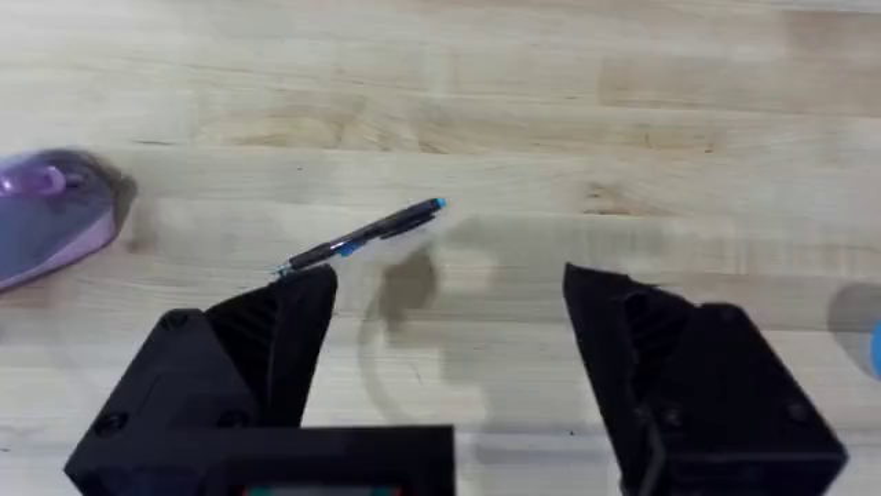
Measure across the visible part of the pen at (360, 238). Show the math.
Real size ≈ 14.7 cm
Edges: (277, 274), (445, 203)
Size in pixels = sqrt((445 - 277)^2 + (274 - 203)^2) = 182 px
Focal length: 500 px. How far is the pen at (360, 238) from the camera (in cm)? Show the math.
Distance = focal length * real size / size in pixels = 500 * 14.7 / 182 = 40.4 cm
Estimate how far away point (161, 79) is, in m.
0.410
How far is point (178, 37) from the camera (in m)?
0.412
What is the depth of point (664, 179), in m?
0.420
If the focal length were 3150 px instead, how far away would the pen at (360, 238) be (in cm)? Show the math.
Distance = focal length * real size / size in pixels = 3150 * 14.7 / 182 = 254.4 cm
